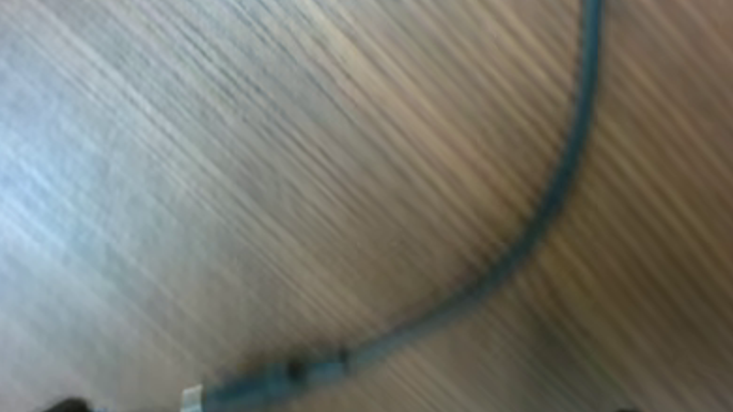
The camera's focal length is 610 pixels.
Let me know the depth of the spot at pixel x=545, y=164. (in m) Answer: That's 0.134 metres.
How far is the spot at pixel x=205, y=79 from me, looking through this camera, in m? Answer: Around 0.140 metres.
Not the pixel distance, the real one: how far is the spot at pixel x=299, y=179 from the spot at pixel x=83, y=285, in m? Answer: Roughly 0.065 metres.
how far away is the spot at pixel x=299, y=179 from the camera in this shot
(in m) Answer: Around 0.142 metres.
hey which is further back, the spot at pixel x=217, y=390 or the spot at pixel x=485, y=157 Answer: I think the spot at pixel x=217, y=390.
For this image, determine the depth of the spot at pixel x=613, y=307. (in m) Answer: Roughly 0.139 metres from the viewpoint.
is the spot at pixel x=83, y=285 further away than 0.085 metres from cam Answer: yes
